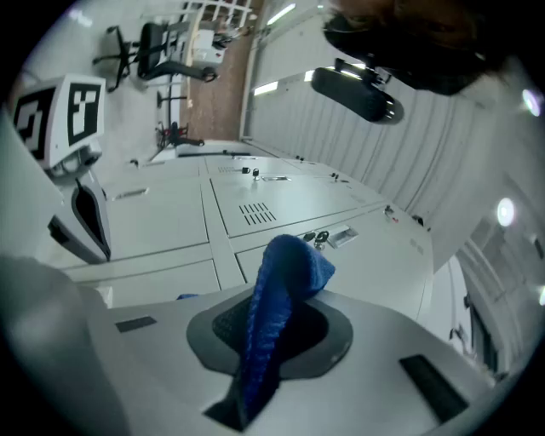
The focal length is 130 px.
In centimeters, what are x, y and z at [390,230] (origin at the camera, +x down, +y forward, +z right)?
(4.2, 32.6, 37.4)

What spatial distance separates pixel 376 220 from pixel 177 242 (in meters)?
0.53

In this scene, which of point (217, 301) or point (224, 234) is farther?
point (224, 234)

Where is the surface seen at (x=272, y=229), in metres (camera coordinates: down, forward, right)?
(0.022, 0.234, 0.000)

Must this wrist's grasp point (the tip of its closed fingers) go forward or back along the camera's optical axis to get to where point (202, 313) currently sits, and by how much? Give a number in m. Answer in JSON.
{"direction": "back", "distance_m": 0.056}

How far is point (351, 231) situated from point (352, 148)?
2.26 metres

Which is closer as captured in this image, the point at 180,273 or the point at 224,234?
the point at 180,273

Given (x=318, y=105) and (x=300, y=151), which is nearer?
(x=318, y=105)

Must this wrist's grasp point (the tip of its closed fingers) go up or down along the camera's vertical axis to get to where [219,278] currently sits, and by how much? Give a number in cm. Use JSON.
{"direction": "down", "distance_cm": 2.2}

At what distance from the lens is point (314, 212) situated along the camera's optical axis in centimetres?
31.3

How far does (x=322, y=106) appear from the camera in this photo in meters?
2.04

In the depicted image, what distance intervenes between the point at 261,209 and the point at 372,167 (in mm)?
2161

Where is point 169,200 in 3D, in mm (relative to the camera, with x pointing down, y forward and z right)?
(-38, 241, -233)

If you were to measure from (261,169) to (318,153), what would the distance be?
245.3 cm

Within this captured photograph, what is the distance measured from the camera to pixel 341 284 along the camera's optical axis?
16.4cm

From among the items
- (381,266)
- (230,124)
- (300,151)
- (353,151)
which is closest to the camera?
(381,266)

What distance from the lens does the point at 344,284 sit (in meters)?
0.16

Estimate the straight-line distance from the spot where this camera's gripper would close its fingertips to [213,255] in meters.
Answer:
0.10

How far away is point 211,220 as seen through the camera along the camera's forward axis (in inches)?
8.64

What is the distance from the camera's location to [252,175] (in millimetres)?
432

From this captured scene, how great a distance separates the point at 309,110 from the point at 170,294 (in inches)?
134.76

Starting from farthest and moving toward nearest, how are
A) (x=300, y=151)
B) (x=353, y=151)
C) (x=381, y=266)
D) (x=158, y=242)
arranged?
1. (x=300, y=151)
2. (x=353, y=151)
3. (x=381, y=266)
4. (x=158, y=242)

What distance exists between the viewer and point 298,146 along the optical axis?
2.84 m

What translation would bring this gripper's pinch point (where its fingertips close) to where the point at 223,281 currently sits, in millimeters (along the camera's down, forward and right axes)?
(25, 35, -53)

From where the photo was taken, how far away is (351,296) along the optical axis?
0.15 meters

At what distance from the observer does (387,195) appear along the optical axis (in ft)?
4.89

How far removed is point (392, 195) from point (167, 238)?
2260mm
